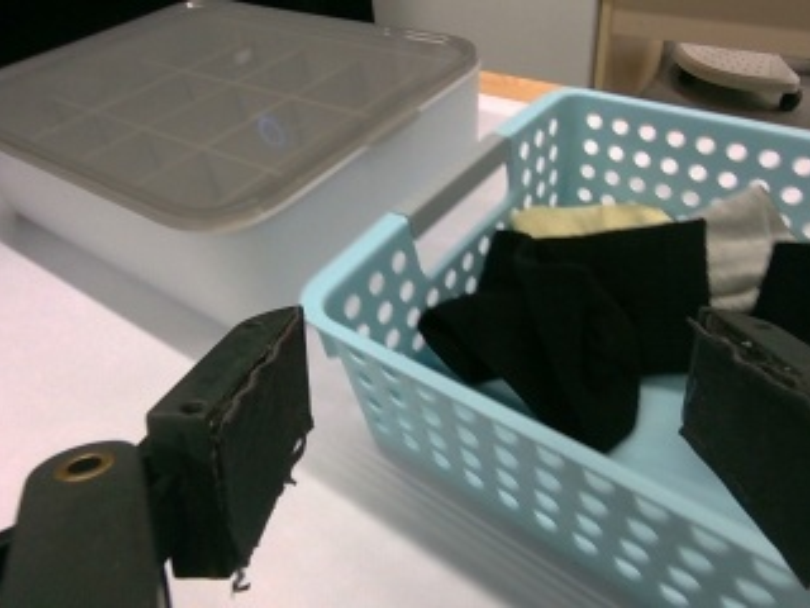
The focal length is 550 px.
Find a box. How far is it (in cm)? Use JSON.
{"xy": [206, 163], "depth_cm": 32.4}
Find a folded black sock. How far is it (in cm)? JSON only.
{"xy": [573, 335], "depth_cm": 22.4}
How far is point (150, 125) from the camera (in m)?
0.373
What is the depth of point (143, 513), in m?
0.056
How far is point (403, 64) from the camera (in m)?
0.404
